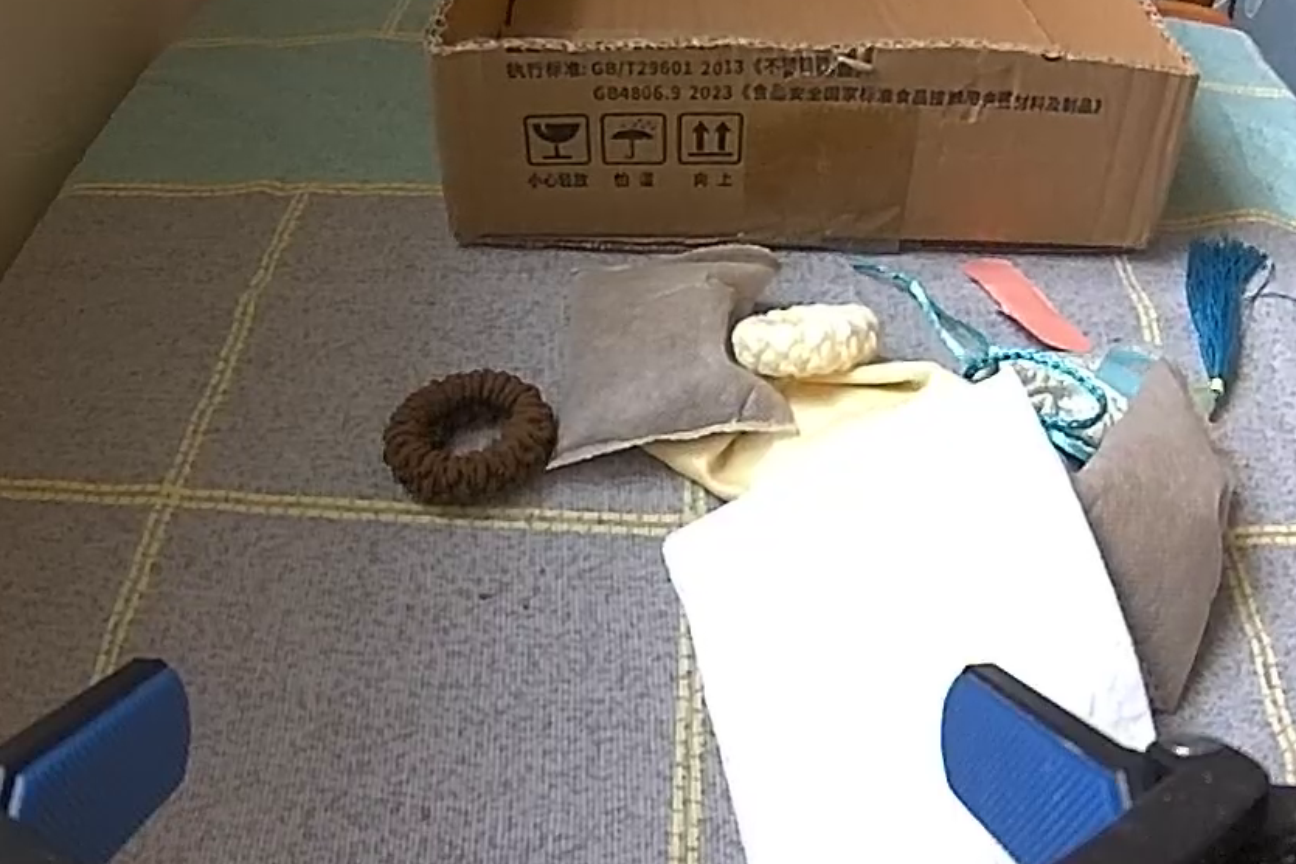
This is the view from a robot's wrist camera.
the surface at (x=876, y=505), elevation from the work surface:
4 cm
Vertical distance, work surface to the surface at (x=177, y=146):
0 cm
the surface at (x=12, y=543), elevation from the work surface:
0 cm
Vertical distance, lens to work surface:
24 cm
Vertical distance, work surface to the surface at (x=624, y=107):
6 cm
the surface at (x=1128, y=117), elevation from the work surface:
6 cm
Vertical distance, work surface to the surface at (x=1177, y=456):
4 cm
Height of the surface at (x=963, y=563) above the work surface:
4 cm
